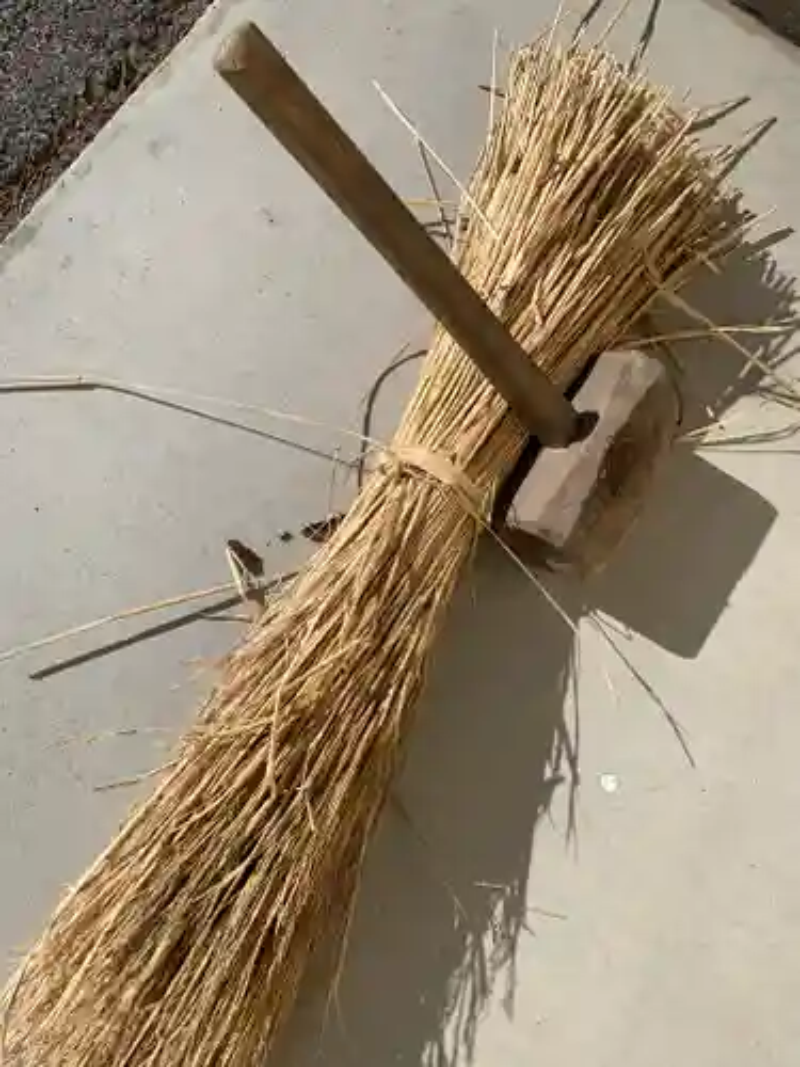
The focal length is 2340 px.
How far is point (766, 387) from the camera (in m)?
1.85
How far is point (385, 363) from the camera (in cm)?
189.4
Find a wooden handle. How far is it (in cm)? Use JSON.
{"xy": [391, 229], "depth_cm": 148.8}
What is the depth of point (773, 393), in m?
1.85
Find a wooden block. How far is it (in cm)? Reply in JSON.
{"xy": [598, 466], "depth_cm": 173.6}
